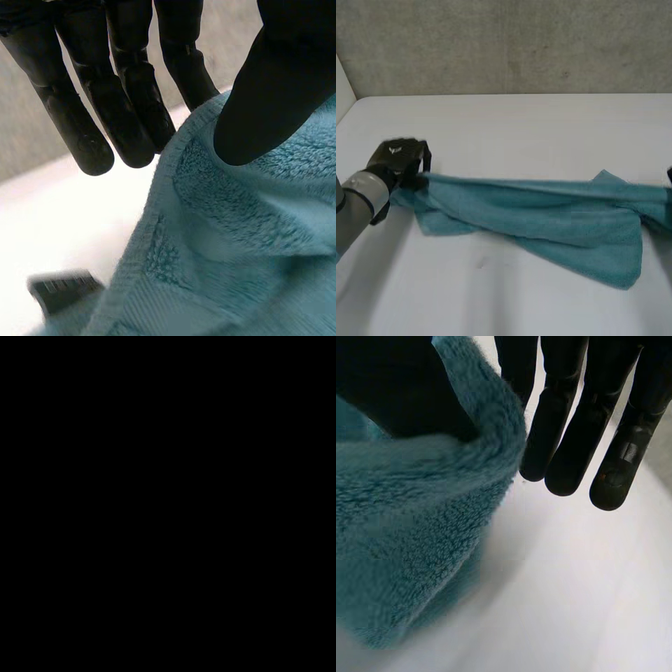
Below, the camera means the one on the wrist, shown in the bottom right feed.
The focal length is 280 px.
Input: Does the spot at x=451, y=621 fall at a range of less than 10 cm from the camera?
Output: no
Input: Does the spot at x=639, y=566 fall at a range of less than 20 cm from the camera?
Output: no
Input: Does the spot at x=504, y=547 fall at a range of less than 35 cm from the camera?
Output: yes
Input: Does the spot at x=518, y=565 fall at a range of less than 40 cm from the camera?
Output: yes
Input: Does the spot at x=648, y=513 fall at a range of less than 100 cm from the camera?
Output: yes
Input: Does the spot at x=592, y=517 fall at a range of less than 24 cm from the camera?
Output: no
